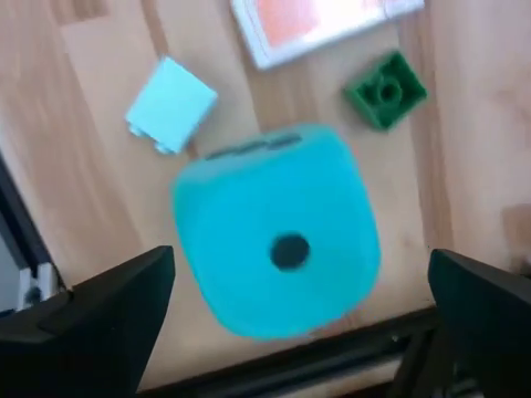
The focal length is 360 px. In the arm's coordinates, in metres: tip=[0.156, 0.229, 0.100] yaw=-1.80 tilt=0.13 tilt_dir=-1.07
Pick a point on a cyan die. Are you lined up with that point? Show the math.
Cyan die: pixel (276, 226)
Spot straight below the gripper: (288, 224)
Error right in the picture ≈ -0.005 m
Error up in the picture ≈ 0.000 m
Picture right, in the arm's axes = (cos(yaw), sin(yaw)) = (cos(-1.80), sin(-1.80)) = (-0.227, -0.974)
Picture up, in the arm's axes = (-sin(yaw), cos(yaw)) = (0.974, -0.227)
Move = error right · picture right + error up · picture up = -0.005 · (-0.227, -0.974) + 0.000 · (0.974, -0.227) = (0.001, 0.005) m
Target = tip + move = (0.156, 0.229) + (0.001, 0.005) = (0.157, 0.234) m
Length of the move = √(0.001² + 0.005²) = 0.005 m
Lined up (within 0.02 m)? 0.005 < 0.02, so yes
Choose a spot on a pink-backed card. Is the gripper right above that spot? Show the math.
Pink-backed card: pixel (325, 22)
Spot straight below the gripper: (288, 224)
Error right in the picture ≈ 0.026 m
Error up in the picture ≈ 0.085 m
Picture right, in the arm's axes = (cos(yaw), sin(yaw)) = (cos(-1.80), sin(-1.80)) = (-0.227, -0.974)
Picture up, in the arm's axes = (-sin(yaw), cos(yaw)) = (0.974, -0.227)
Move = error right · picture right + error up · picture up = 0.026 · (-0.227, -0.974) + 0.085 · (0.974, -0.227) = (0.077, -0.045) m
Target = tip + move = (0.156, 0.229) + (0.077, -0.045) = (0.233, 0.184) m
Length of the move = √(0.077² + (-0.045)²) = 0.089 m
Lined up (within 0.02 m)? 0.089 ≥ 0.02, so no
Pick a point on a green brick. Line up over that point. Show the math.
Green brick: pixel (386, 91)
Spot straight below the gripper: (288, 224)
Error right in the picture ≈ 0.064 m
Error up in the picture ≈ 0.052 m
Picture right, in the arm's axes = (cos(yaw), sin(yaw)) = (cos(-1.80), sin(-1.80)) = (-0.227, -0.974)
Picture up, in the arm's axes = (-sin(yaw), cos(yaw)) = (0.974, -0.227)
Move = error right · picture right + error up · picture up = 0.064 · (-0.227, -0.974) + 0.052 · (0.974, -0.227) = (0.036, -0.074) m
Target = tip + move = (0.156, 0.229) + (0.036, -0.074) = (0.192, 0.155) m
Length of the move = √(0.036² + (-0.074)²) = 0.082 m
Lined up to begin with (within 0.02 m)? 0.082 ≥ 0.02, so no
